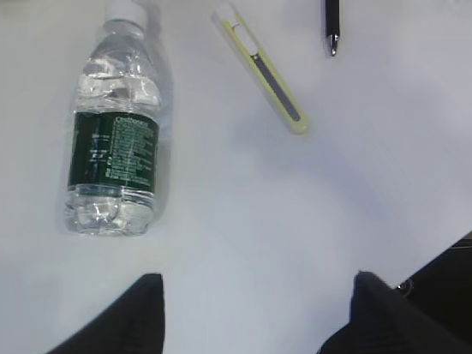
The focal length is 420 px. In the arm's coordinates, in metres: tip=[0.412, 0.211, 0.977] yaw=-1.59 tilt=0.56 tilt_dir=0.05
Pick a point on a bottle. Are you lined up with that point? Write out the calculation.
Bottle: pixel (122, 113)
Where the gripper would land: (264, 285)
Error right in the image: about -0.098 m
Error up in the image: about 0.117 m
Image right, in the arm's axes = (cos(yaw), sin(yaw)) = (cos(-1.59), sin(-1.59)) = (-0.019, -1.000)
Image up, in the arm's axes = (-sin(yaw), cos(yaw)) = (1.000, -0.019)
Move = error right * image right + error up * image up = -0.098 * (-0.019, -1.000) + 0.117 * (1.000, -0.019) = (0.119, 0.096) m
Target = tip + move = (0.412, 0.211) + (0.119, 0.096) = (0.531, 0.307) m
Length of the move = sqrt(0.119^2 + 0.096^2) = 0.153 m
Lined up (within 0.02 m)? 0.153 >= 0.02, so no
